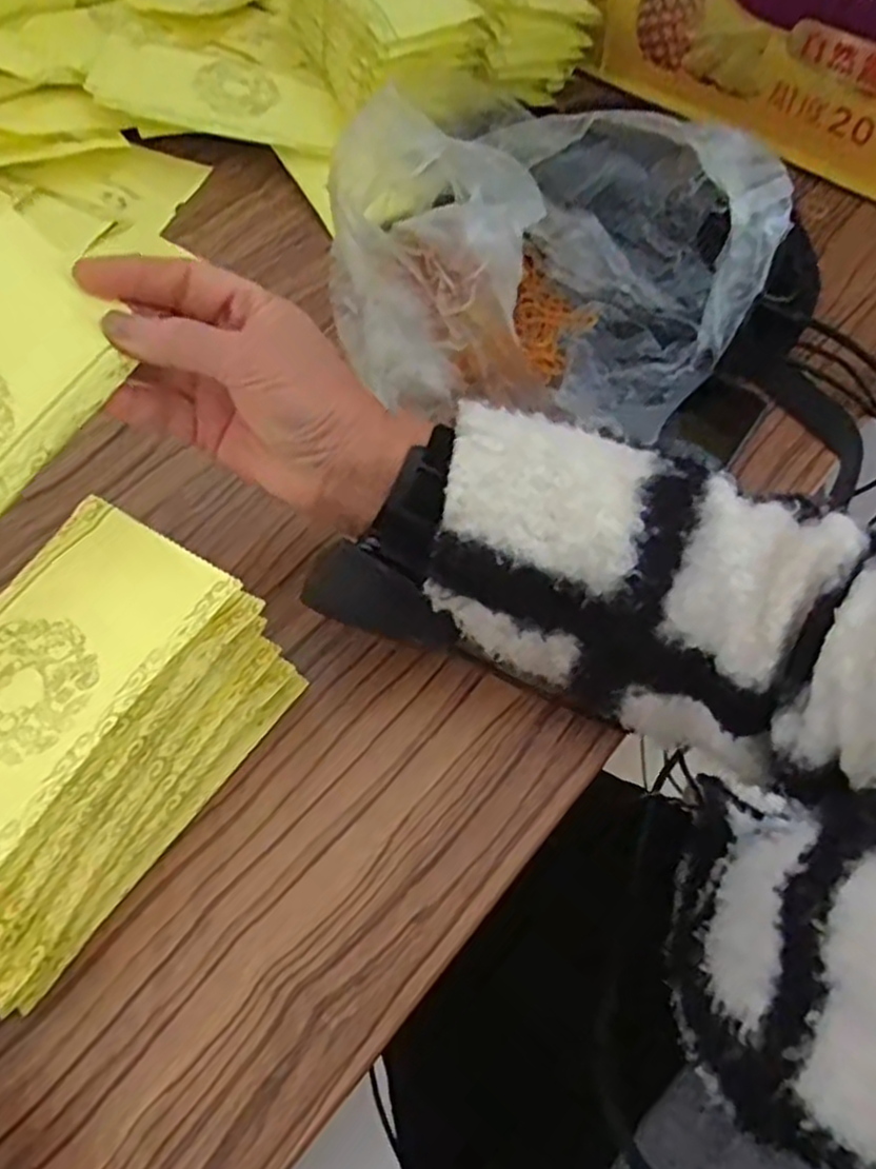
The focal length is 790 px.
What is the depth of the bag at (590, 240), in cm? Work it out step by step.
Endpoints: (333, 228), (791, 225)
Physical size ~ 24.0 cm
Size in pixels = sqrt((791 - 333)**2 + (228 - 225)**2) = 458 px
Distance from the camera = focal length * physical size / size in pixels = 790 * 24.0 / 458 = 41.4 cm
